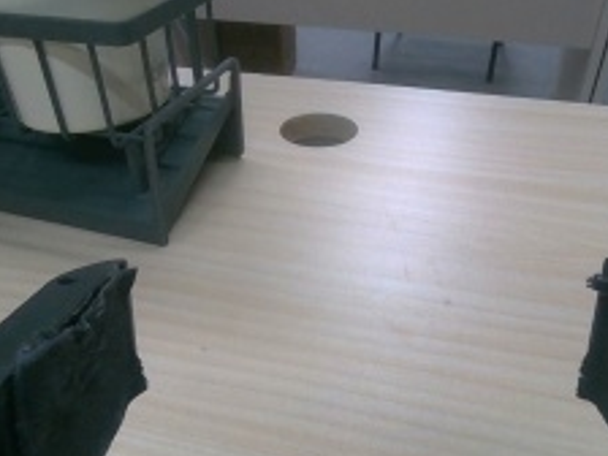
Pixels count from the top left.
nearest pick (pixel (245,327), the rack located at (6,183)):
pixel (245,327)
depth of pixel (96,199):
292 millimetres
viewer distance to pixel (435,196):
318 millimetres
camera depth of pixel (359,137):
379 millimetres
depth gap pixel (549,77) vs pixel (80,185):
1849 millimetres
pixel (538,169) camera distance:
340 millimetres
